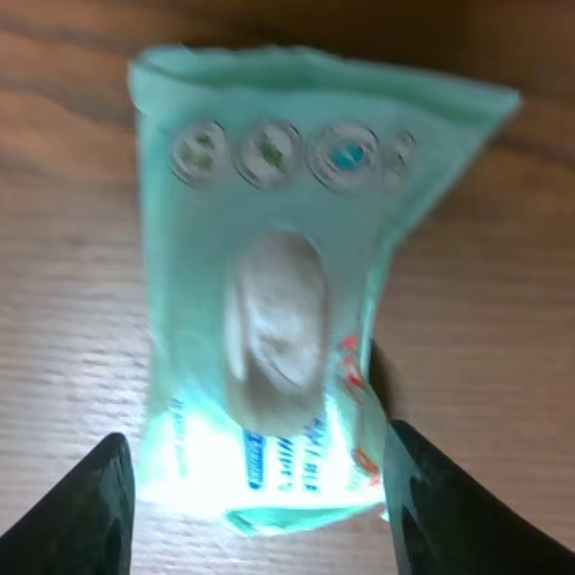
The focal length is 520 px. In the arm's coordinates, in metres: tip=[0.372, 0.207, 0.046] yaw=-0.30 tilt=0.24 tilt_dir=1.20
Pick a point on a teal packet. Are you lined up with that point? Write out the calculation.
Teal packet: at (309, 146)
Spot straight below the gripper: (244, 420)
Offset right in the picture ≈ 0.014 m
Offset up in the picture ≈ 0.060 m
Picture right, in the arm's axes = (cos(yaw), sin(yaw)) = (cos(-0.30), sin(-0.30)) = (0.955, -0.296)
Picture up, in the arm's axes = (-sin(yaw), cos(yaw)) = (0.296, 0.955)
Move = offset right × picture right + offset up × picture up = 0.014 × (0.955, -0.296) + 0.060 × (0.296, 0.955) = (0.031, 0.053) m
New position = tip + move = (0.372, 0.207) + (0.031, 0.053) = (0.403, 0.260) m
Length of the move = √(0.031² + 0.053²) = 0.061 m
Lined up (within 0.02 m)? 0.061 ≥ 0.02, so no
